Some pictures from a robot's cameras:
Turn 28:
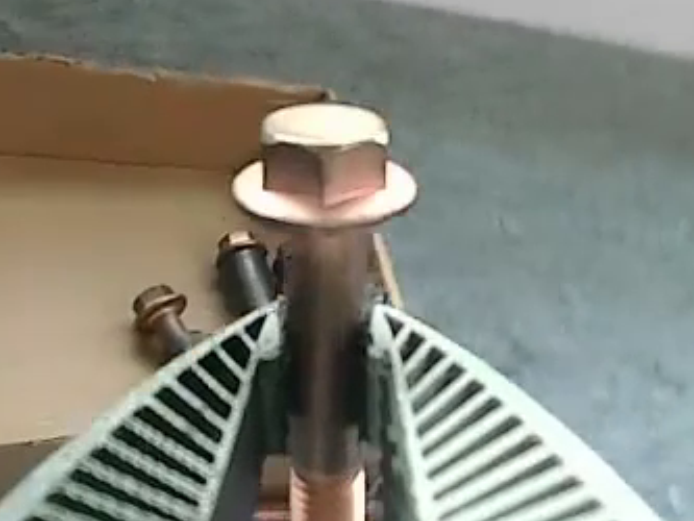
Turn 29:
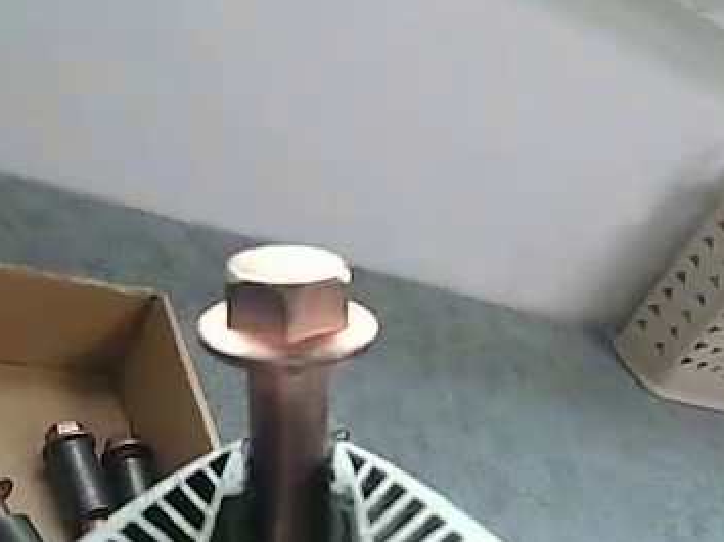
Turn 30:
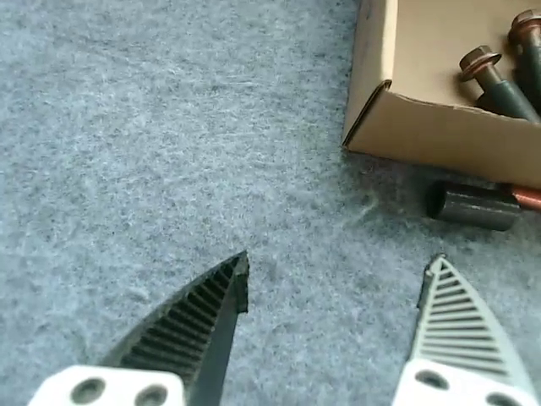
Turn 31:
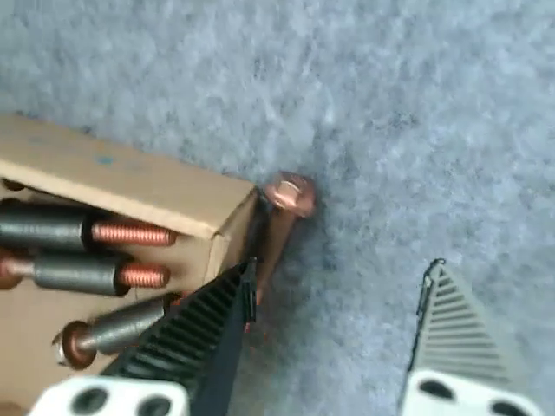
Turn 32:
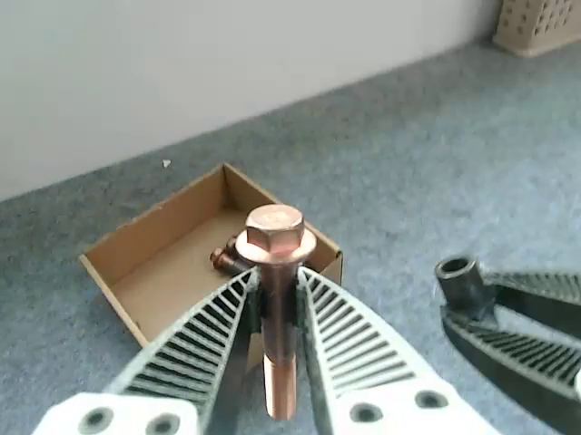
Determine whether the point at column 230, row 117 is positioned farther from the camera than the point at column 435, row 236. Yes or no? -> Yes
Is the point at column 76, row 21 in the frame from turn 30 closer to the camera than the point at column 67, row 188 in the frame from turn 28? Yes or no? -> Yes
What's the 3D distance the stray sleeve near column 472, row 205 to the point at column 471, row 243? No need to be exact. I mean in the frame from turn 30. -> 0.02 m
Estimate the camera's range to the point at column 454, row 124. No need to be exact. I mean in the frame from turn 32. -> 0.49 m
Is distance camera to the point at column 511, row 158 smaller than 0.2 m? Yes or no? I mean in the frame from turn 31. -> Yes
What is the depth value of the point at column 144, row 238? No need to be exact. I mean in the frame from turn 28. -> 0.37 m
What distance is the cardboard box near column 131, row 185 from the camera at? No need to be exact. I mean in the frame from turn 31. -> 0.11 m
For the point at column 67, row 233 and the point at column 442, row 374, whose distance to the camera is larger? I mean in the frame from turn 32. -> The point at column 67, row 233
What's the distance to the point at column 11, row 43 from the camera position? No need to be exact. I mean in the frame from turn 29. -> 0.47 m
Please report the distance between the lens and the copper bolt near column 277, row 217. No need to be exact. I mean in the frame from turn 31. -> 0.14 m
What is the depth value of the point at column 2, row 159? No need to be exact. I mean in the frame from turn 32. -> 0.42 m
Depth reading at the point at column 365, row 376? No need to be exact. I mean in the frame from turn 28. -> 0.12 m
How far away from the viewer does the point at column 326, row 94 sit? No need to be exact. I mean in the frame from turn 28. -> 0.39 m
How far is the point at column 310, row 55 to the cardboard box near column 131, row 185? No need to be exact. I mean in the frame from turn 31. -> 0.07 m
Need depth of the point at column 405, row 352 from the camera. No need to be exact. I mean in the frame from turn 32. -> 0.09 m
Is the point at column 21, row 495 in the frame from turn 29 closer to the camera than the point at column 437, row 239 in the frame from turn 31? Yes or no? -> No
